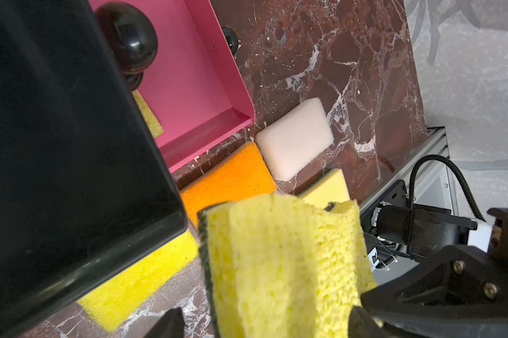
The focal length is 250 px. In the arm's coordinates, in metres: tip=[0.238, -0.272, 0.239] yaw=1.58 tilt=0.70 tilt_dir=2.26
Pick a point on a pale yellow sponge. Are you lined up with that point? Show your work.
Pale yellow sponge: pixel (284, 260)
Where the gripper would land if it went straight down: (265, 320)
Gap right in the image ~ 0.005 m
Gap up in the image ~ 0.022 m
Image right, in the arm's axes = (cos(yaw), sin(yaw)) = (cos(1.58), sin(1.58)) = (-0.009, 1.000)
Image up, in the arm's axes = (-sin(yaw), cos(yaw)) = (-1.000, -0.009)
Move = gap right * image right + gap up * image up = 0.005 * (-0.009, 1.000) + 0.022 * (-1.000, -0.009) = (-0.022, 0.005) m
Goal = tip + move = (0.238, -0.272) + (-0.022, 0.005) = (0.216, -0.267) m
Length of the move = sqrt((-0.022)**2 + 0.005**2) = 0.023 m
Lined up (within 0.02 m)? 0.023 >= 0.02, so no
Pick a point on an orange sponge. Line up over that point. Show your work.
Orange sponge: pixel (240, 179)
Where the gripper would land if it went straight down: (265, 320)
Gap right in the image ~ 0.097 m, after correcting for the viewing angle (in raw pixels, the point is left of the landing spot)
Gap up in the image ~ 0.038 m
Image right, in the arm's axes = (cos(yaw), sin(yaw)) = (cos(1.58), sin(1.58)) = (-0.009, 1.000)
Image up, in the arm's axes = (-sin(yaw), cos(yaw)) = (-1.000, -0.009)
Move = gap right * image right + gap up * image up = 0.097 * (-0.009, 1.000) + 0.038 * (-1.000, -0.009) = (-0.039, 0.097) m
Goal = tip + move = (0.238, -0.272) + (-0.039, 0.097) = (0.199, -0.175) m
Length of the move = sqrt((-0.039)**2 + 0.097**2) = 0.105 m
Lined up already (within 0.02 m)? 0.105 >= 0.02, so no
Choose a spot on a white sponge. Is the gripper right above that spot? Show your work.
White sponge: pixel (297, 138)
Where the gripper would land if it went straight down: (265, 320)
Gap right in the image ~ 0.183 m
Gap up in the image ~ 0.089 m
Image right, in the arm's axes = (cos(yaw), sin(yaw)) = (cos(1.58), sin(1.58)) = (-0.009, 1.000)
Image up, in the arm's axes = (-sin(yaw), cos(yaw)) = (-1.000, -0.009)
Move = gap right * image right + gap up * image up = 0.183 * (-0.009, 1.000) + 0.089 * (-1.000, -0.009) = (-0.091, 0.182) m
Goal = tip + move = (0.238, -0.272) + (-0.091, 0.182) = (0.147, -0.090) m
Length of the move = sqrt((-0.091)**2 + 0.182**2) = 0.203 m
Lined up (within 0.02 m)? 0.203 >= 0.02, so no
